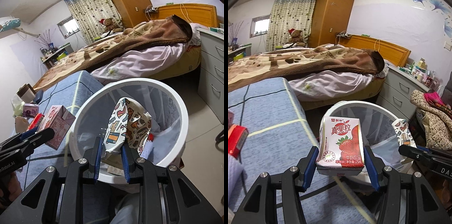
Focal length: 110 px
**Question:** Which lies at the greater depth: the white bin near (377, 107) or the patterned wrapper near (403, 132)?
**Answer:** Of the white bin near (377, 107) and the patterned wrapper near (403, 132), the more distant from the viewpoint is the white bin.

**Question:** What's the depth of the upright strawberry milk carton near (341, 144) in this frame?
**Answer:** The upright strawberry milk carton near (341, 144) appears at a camera distance of 11.5 centimeters.

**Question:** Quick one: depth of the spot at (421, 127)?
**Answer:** Along the camera's viewing axis, the spot at (421, 127) is 49.4 centimeters out.

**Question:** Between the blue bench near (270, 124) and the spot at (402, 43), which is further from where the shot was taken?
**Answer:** Of the two, the spot at (402, 43) and the blue bench near (270, 124), the farther is the spot at (402, 43).

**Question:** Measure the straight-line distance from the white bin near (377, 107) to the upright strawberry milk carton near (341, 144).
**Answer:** Between the white bin near (377, 107) and the upright strawberry milk carton near (341, 144), the distance is 24.0 centimeters.

